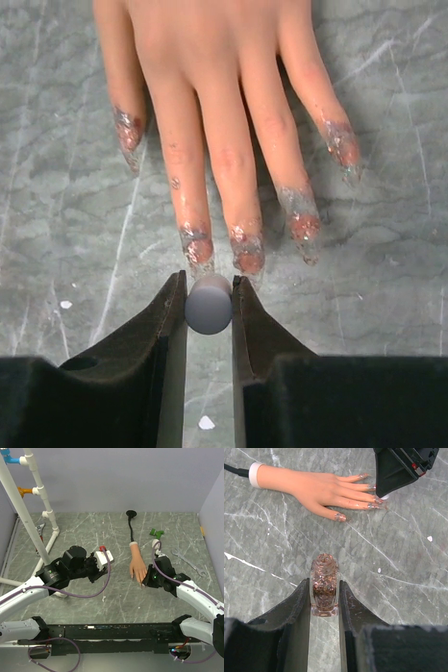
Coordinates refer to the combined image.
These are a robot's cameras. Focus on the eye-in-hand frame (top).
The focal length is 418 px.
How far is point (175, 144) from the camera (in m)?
0.169
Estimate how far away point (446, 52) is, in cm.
15.2
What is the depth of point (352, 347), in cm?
19.4
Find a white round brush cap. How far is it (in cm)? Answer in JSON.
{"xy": [208, 305], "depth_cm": 12.6}
